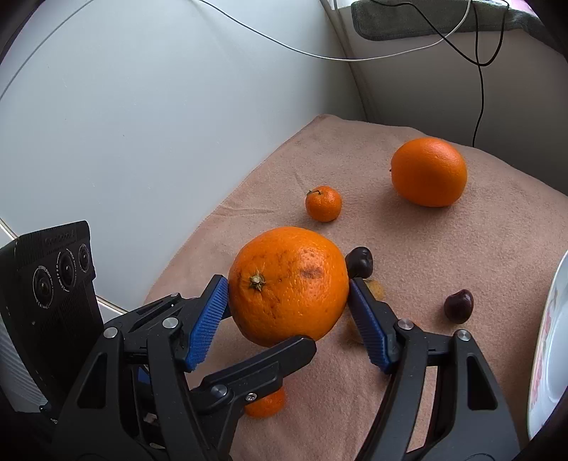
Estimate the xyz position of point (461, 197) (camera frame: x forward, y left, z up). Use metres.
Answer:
(0.162, -0.172, 0.026)

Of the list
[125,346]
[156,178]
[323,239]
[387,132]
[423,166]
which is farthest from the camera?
[387,132]

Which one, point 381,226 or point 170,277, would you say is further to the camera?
point 170,277

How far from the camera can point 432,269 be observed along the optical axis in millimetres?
144

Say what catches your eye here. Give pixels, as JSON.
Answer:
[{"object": "flowered bowl", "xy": [547, 354]}]

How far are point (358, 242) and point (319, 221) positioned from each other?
1.85 inches

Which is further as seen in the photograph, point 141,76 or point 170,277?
point 170,277

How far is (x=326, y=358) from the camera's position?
0.14m

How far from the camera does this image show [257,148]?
315 mm

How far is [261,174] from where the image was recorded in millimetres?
316

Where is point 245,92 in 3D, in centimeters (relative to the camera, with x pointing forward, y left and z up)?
(26.2, 5.6, 18.5)

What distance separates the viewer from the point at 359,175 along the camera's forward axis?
0.779 feet

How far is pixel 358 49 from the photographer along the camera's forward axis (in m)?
0.30

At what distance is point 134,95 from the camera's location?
173mm

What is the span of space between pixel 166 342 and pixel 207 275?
19.3 centimetres

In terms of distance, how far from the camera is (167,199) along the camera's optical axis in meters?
0.26

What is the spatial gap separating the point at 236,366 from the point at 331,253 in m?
0.07

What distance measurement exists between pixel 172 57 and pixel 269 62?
146 millimetres
